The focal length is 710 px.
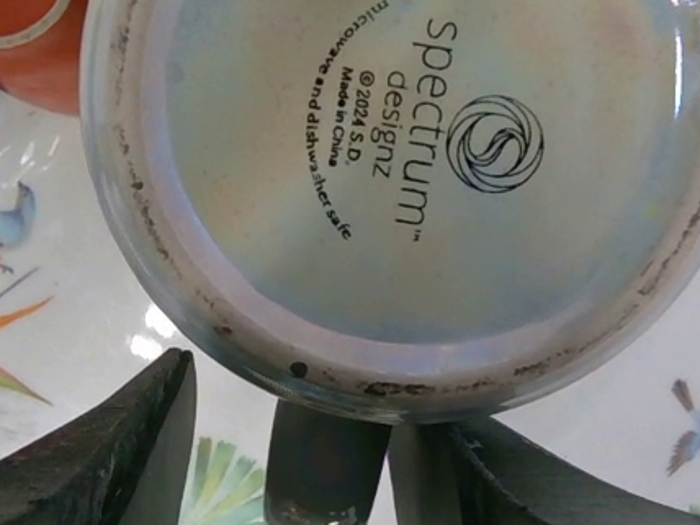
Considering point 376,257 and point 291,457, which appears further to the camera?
point 291,457

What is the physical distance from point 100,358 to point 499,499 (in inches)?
6.68

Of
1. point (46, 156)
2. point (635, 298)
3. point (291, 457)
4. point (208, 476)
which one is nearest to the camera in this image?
point (635, 298)

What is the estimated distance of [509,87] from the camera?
89 millimetres

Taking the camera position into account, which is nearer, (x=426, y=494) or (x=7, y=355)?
(x=426, y=494)

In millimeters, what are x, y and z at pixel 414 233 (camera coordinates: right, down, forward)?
(8, -4, 91)

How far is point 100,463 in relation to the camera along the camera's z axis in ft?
0.274

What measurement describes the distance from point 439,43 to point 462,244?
2.5 cm

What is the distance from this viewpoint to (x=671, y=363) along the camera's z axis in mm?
218

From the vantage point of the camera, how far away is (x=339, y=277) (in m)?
0.092

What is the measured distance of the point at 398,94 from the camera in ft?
0.293

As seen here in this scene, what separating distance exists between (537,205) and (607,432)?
15.4cm

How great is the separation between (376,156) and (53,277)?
154 millimetres

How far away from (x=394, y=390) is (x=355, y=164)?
3.0 centimetres

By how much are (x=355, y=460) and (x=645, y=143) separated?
0.065 m

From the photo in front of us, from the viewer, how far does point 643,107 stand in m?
0.090

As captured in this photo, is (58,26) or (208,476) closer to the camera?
(58,26)

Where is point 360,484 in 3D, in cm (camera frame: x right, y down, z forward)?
(0.2, 3.7, 11.8)

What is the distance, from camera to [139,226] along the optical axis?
0.300 feet

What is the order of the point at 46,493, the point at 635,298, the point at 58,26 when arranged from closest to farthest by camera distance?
the point at 46,493
the point at 635,298
the point at 58,26

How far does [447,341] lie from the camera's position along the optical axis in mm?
93

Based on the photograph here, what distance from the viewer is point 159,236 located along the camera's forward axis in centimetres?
9.2

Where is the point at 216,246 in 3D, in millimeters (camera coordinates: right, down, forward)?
(-17, -2, 91)
